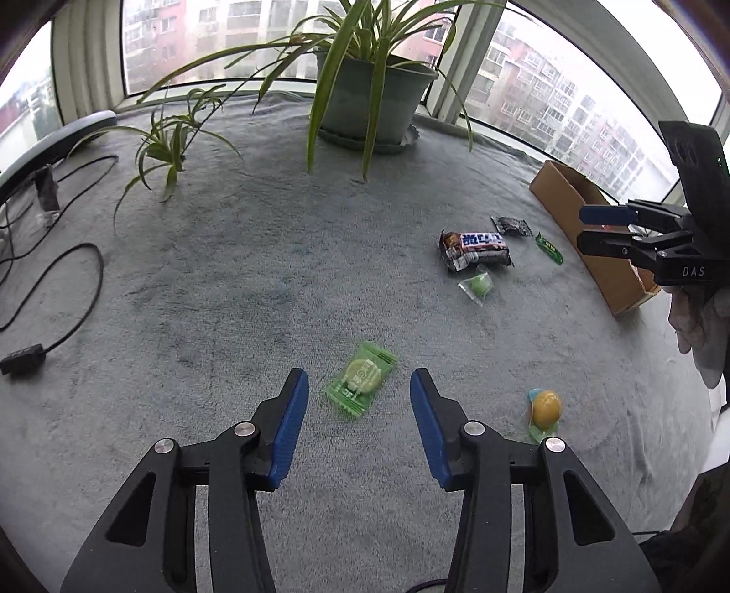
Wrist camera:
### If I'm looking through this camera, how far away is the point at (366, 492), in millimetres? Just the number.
129

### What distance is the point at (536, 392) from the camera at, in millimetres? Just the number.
181

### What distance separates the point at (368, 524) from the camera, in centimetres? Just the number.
11.9

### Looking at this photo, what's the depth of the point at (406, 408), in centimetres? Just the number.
16.0

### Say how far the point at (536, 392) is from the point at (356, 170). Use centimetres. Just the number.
27.5

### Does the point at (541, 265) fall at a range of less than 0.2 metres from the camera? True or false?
false

